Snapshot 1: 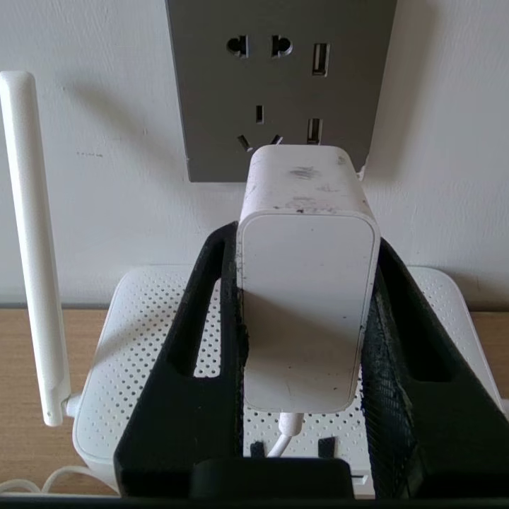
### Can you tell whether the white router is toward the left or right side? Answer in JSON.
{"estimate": "left"}

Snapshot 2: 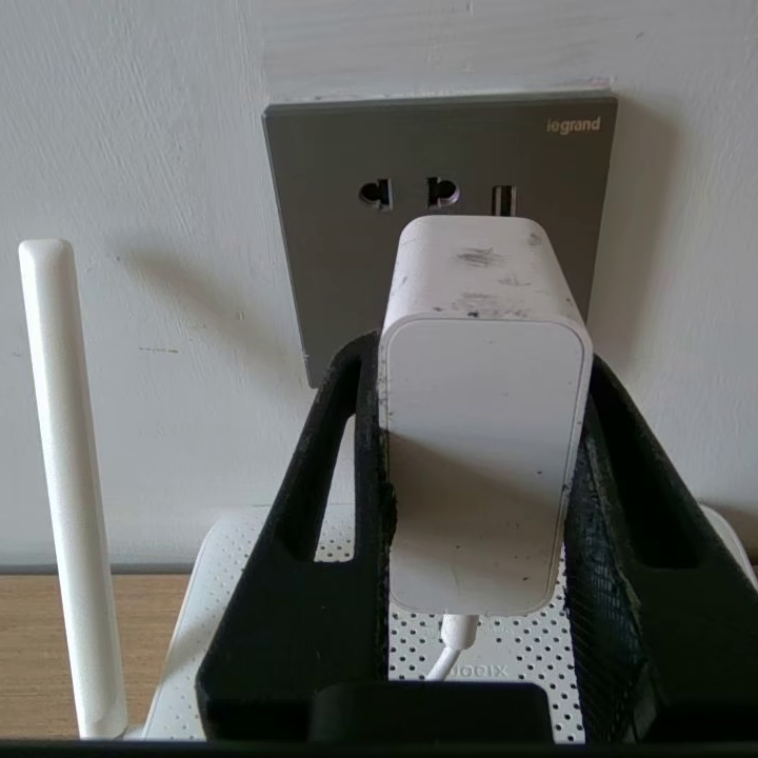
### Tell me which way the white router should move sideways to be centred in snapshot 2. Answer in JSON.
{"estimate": "left"}

